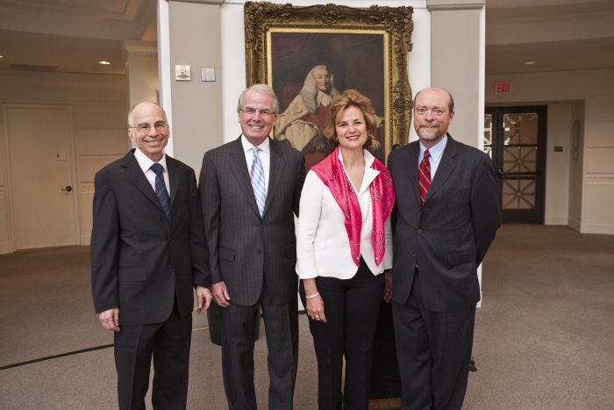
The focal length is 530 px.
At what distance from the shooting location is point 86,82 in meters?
8.93

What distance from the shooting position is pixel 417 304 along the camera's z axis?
2373 millimetres

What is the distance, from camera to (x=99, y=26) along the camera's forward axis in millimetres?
6367

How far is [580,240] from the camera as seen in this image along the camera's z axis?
8.77m

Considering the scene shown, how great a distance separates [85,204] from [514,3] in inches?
286

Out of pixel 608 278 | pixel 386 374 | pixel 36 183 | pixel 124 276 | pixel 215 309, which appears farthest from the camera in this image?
pixel 36 183

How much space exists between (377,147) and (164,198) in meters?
2.56

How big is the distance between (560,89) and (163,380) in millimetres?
9360

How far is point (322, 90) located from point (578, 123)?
752cm

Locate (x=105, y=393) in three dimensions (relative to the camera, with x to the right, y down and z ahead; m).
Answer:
(-1.25, 1.17, 3.26)

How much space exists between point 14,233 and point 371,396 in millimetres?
7614

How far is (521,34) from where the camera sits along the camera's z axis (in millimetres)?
6852

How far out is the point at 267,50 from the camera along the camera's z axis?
4.23 m

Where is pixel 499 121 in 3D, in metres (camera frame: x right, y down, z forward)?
(3.87, -1.68, 10.61)

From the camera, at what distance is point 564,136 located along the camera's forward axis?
1041 centimetres

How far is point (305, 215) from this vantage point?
2.29 meters

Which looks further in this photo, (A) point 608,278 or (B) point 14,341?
(A) point 608,278

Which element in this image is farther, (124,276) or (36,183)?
(36,183)

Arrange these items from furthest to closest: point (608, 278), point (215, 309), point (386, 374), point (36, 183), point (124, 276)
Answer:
point (36, 183) → point (608, 278) → point (215, 309) → point (386, 374) → point (124, 276)

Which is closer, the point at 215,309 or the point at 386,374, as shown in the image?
the point at 386,374

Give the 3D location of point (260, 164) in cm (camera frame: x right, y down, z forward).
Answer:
(-21, -18, 238)

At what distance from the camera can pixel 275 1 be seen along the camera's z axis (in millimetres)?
4293

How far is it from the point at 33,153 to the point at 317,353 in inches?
308
